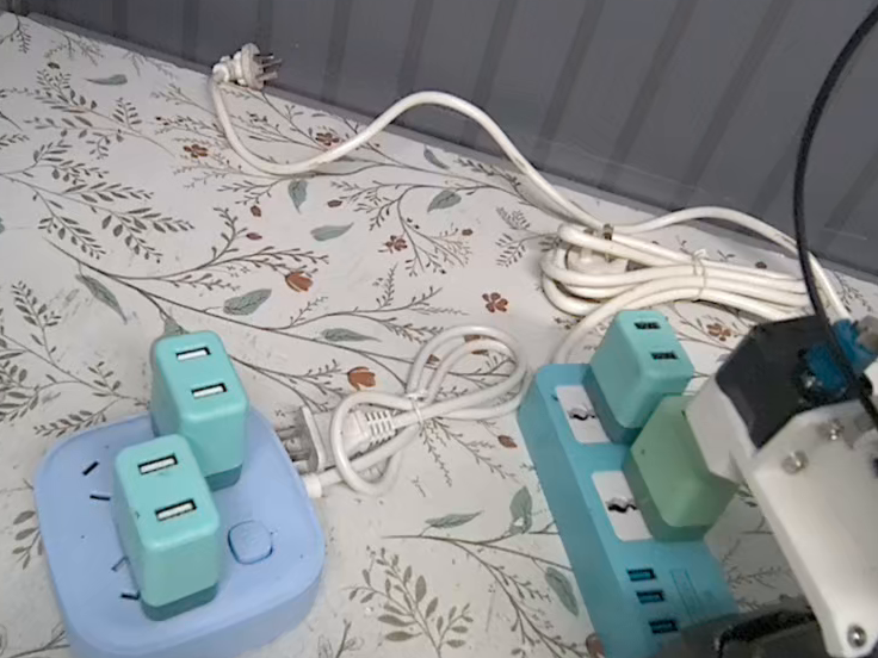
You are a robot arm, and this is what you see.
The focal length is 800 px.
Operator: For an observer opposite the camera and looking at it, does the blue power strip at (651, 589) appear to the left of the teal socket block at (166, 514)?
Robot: yes
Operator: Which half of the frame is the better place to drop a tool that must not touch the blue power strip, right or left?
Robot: left
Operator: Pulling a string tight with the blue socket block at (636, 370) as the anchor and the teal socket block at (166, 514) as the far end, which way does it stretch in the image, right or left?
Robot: left
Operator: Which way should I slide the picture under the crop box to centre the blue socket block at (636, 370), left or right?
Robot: left
